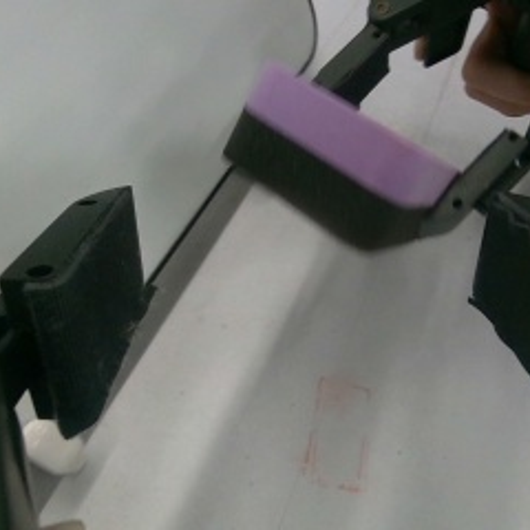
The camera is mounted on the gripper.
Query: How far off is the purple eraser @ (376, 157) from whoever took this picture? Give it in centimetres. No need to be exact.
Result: 13 centimetres.
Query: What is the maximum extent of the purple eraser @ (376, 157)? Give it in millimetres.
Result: 63 millimetres.
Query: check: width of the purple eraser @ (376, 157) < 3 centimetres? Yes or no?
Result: Yes.
